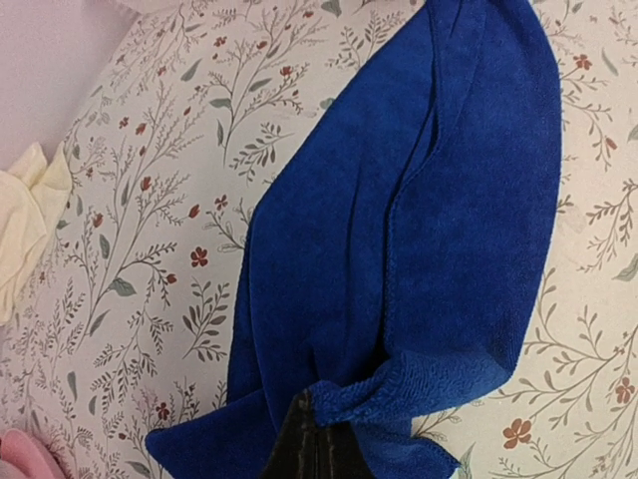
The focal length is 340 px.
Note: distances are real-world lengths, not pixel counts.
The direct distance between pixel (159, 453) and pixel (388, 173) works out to 27 centimetres.
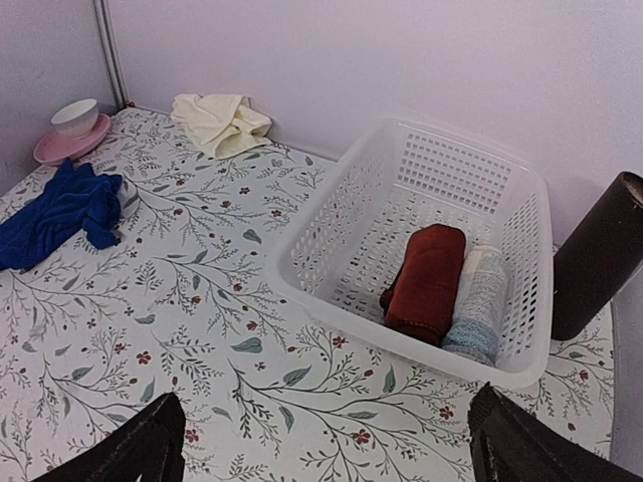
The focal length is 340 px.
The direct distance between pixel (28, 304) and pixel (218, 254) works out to 30 centimetres.
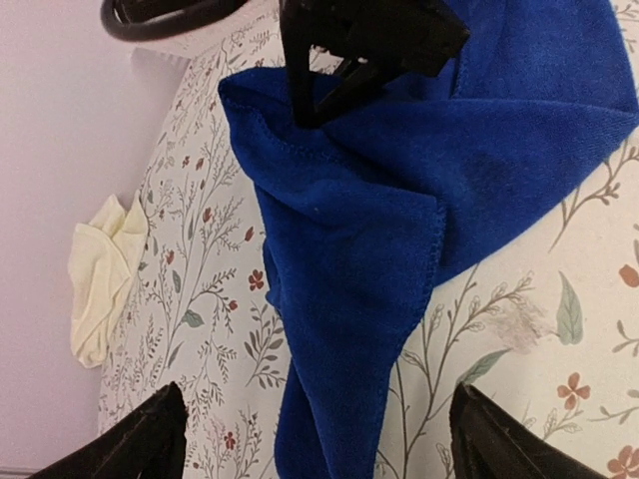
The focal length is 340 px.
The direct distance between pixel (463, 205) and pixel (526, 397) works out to 9 centimetres.
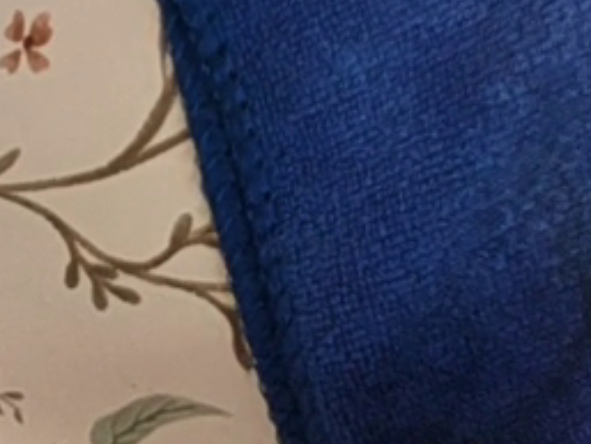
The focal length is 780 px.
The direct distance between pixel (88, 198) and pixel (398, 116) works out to 5 centimetres.
